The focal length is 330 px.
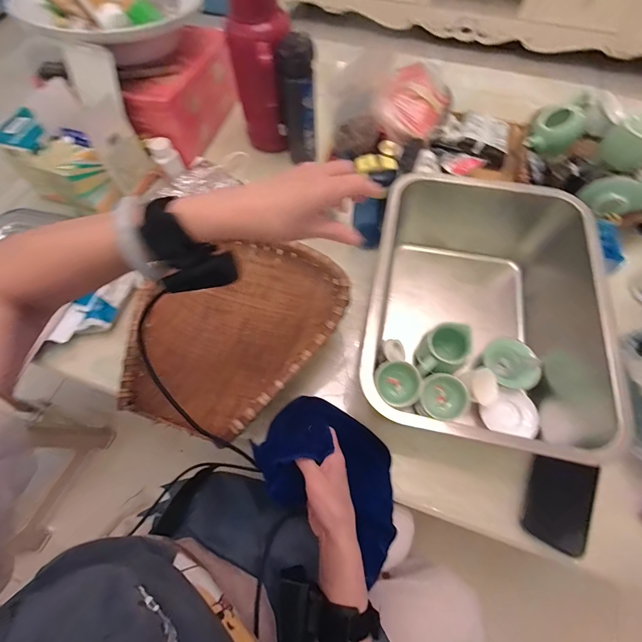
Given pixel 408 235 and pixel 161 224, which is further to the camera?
pixel 408 235

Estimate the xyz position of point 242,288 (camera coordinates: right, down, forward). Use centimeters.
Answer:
(-13.1, -5.4, 54.5)

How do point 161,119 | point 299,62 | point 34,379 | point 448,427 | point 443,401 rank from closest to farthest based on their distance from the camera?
1. point 448,427
2. point 443,401
3. point 299,62
4. point 161,119
5. point 34,379

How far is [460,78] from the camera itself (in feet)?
5.498

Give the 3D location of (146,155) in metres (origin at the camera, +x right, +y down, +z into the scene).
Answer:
(-0.359, -0.341, 0.670)

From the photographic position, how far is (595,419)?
0.423m

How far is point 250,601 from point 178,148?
818 mm

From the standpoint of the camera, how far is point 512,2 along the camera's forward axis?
1.799m

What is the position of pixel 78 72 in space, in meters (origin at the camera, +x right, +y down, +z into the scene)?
(-0.465, -0.476, 0.623)

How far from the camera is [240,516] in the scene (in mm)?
461

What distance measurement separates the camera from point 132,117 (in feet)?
2.096

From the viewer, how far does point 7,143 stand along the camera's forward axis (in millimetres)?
593

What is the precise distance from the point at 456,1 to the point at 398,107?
179.6 centimetres

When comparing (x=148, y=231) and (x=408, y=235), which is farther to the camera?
(x=408, y=235)

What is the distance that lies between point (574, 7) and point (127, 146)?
7.372 ft

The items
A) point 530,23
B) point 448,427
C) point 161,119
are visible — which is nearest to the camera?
point 448,427

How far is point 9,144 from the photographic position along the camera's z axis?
1.926 feet

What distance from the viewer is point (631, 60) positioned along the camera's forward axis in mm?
1692

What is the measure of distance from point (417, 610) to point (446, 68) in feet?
7.226

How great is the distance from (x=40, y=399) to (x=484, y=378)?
1.246 m

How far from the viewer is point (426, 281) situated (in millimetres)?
601

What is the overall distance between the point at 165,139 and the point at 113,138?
0.102m

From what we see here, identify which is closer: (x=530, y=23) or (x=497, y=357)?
(x=497, y=357)
